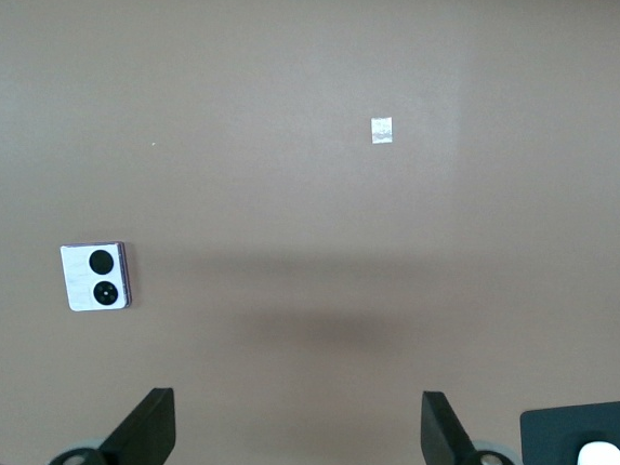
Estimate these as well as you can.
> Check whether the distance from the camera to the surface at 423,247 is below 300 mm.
no
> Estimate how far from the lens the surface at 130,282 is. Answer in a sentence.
The surface at 130,282 is at a depth of 54.5 cm.
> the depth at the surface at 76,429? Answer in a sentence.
In this image, the depth of the surface at 76,429 is roughly 57.7 cm.
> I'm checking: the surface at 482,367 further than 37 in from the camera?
no
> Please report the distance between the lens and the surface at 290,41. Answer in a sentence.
The surface at 290,41 is at a depth of 49.5 cm.
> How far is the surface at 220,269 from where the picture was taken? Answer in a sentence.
The surface at 220,269 sits 53.5 cm from the camera.
